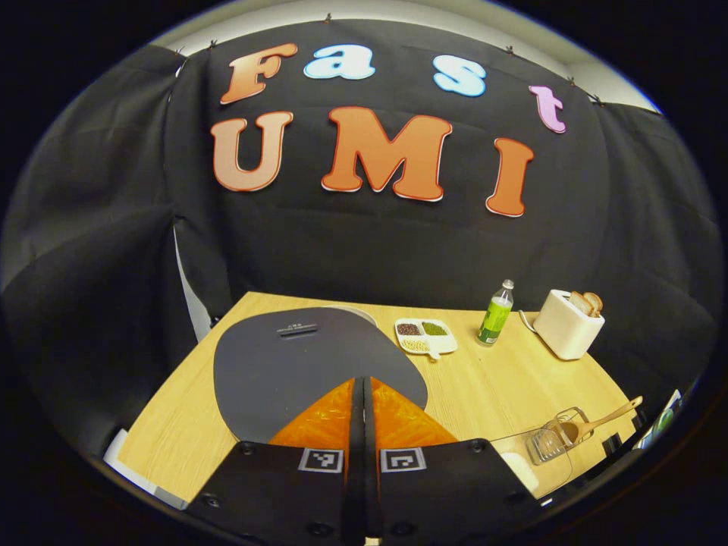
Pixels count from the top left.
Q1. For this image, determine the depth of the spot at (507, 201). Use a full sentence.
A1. The estimated depth of the spot at (507, 201) from the camera is 0.662 m.

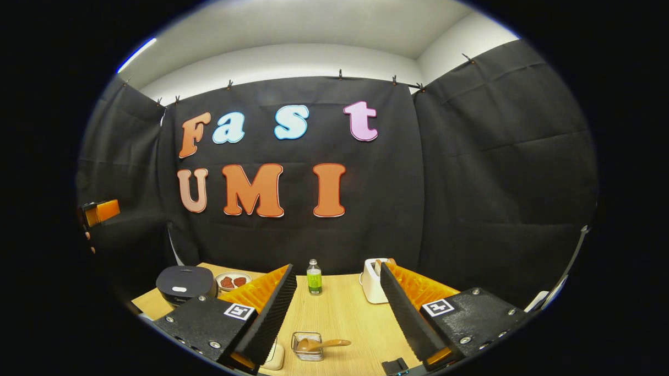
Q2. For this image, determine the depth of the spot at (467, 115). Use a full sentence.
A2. The estimated depth of the spot at (467, 115) from the camera is 0.631 m.

